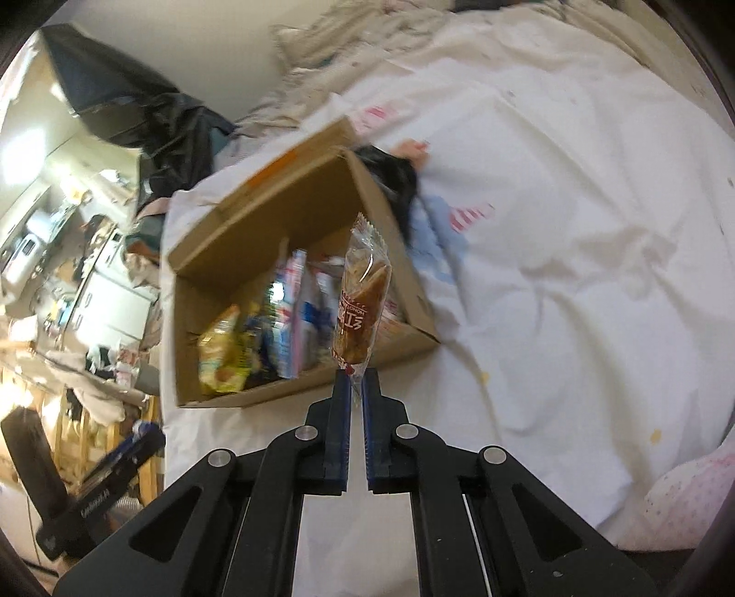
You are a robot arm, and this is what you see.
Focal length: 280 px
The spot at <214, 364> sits 270 mm from the camera.
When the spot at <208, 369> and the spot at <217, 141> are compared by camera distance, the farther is the spot at <217, 141>.
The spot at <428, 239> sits 303 mm from the camera.
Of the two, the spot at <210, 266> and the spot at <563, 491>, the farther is the spot at <210, 266>.
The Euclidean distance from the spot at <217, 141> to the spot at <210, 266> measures 992 mm.
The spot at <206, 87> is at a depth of 1059 mm.
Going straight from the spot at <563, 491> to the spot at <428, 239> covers 279 mm.
